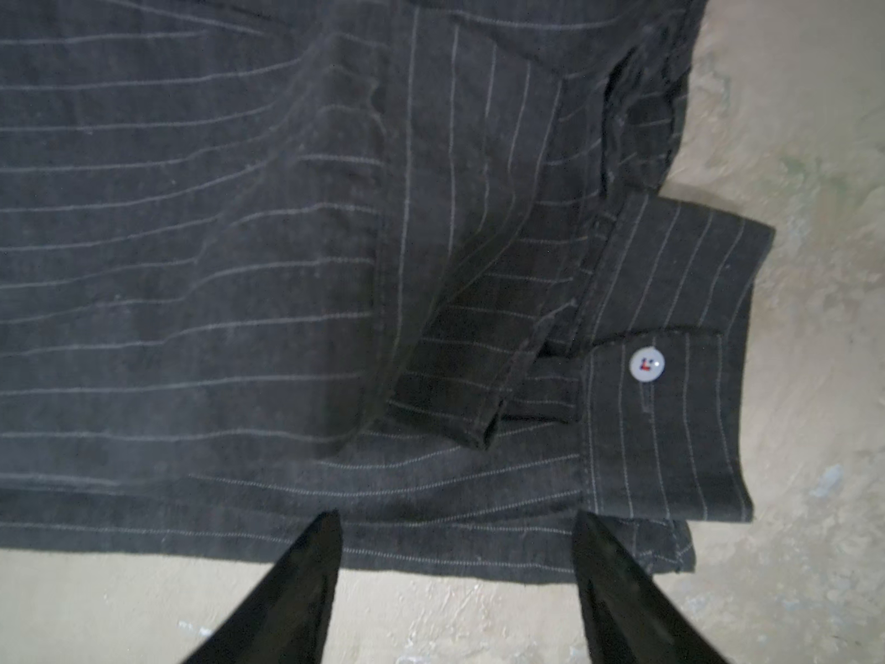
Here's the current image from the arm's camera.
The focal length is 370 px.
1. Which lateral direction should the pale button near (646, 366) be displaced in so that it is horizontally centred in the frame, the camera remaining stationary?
left
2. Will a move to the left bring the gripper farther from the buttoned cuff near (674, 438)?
yes
